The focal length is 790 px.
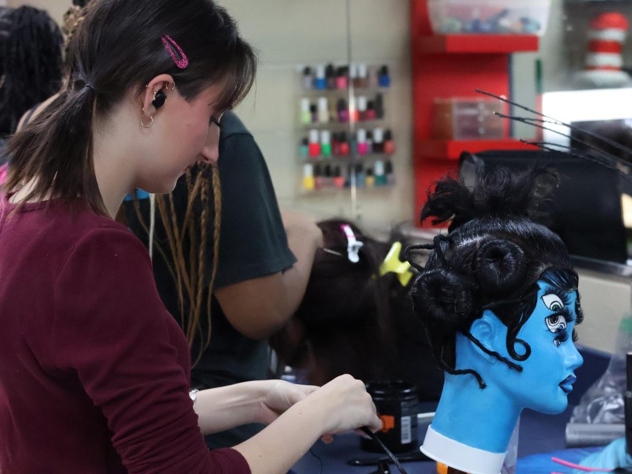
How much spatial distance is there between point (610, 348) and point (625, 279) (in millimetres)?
152

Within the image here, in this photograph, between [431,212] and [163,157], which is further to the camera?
[431,212]

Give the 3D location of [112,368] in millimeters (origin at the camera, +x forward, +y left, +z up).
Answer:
(804, 208, -134)

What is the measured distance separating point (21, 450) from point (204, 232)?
20.5 inches

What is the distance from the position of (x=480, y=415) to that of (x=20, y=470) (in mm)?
598

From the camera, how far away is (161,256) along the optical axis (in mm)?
1395

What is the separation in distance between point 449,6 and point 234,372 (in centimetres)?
256

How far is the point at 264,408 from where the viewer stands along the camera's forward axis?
3.92 ft

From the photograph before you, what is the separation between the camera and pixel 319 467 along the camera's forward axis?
4.49 ft

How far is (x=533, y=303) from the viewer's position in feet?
3.41

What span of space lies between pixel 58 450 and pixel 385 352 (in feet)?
2.95

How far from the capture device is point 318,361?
5.61 feet

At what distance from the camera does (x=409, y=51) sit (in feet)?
13.0

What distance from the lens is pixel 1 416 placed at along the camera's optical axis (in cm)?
93

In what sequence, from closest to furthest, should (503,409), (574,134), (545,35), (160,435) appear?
(160,435), (503,409), (574,134), (545,35)

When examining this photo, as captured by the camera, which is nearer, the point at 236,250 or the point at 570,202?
the point at 236,250

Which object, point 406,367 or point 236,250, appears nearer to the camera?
point 236,250

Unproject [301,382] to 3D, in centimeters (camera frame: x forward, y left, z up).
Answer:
(176, 3, -32)

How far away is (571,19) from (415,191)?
1.15m

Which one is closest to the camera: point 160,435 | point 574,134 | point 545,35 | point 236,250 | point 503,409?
point 160,435

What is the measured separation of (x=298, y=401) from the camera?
1.08m

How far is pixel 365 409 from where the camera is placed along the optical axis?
104cm

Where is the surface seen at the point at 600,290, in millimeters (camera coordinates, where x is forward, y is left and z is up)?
(1768, -637, -120)
